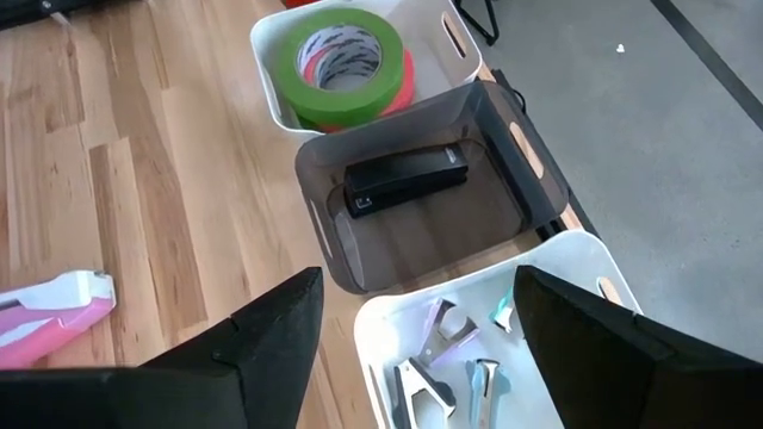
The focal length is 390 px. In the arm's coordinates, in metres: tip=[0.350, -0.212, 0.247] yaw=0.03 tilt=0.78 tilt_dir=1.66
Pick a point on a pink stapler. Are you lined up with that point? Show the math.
Pink stapler: at (51, 310)
Spot straight below the gripper: (414, 351)
Offset right in the picture ~ -0.314 m
Offset up in the picture ~ 0.028 m
Picture right, in the arm's axes = (cos(yaw), sin(yaw)) = (cos(0.03), sin(0.03)) = (1.000, 0.030)
Picture up, in the arm's axes = (-sin(yaw), cos(yaw)) = (-0.030, 1.000)
Move = offset right * picture right + offset up * picture up = -0.314 * (1.000, 0.030) + 0.028 * (-0.030, 1.000) = (-0.315, 0.019) m
New position = tip + move = (0.350, -0.212) + (-0.315, 0.019) = (0.035, -0.193) m
Distance to move = sqrt((-0.315)**2 + 0.019**2) = 0.316 m
Lined up (within 0.02 m)? 0.316 >= 0.02, so no
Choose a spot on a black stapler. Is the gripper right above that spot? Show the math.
Black stapler: at (394, 179)
Spot straight below the gripper: (414, 351)
Offset right in the picture ~ -0.017 m
Offset up in the picture ~ 0.142 m
Picture right, in the arm's axes = (cos(yaw), sin(yaw)) = (cos(0.03), sin(0.03)) = (1.000, 0.030)
Picture up, in the arm's axes = (-sin(yaw), cos(yaw)) = (-0.030, 1.000)
Move = offset right * picture right + offset up * picture up = -0.017 * (1.000, 0.030) + 0.142 * (-0.030, 1.000) = (-0.021, 0.141) m
New position = tip + move = (0.350, -0.212) + (-0.021, 0.141) = (0.329, -0.071) m
Distance to move = sqrt((-0.021)**2 + 0.141**2) = 0.143 m
Lined up (within 0.02 m)? 0.143 >= 0.02, so no
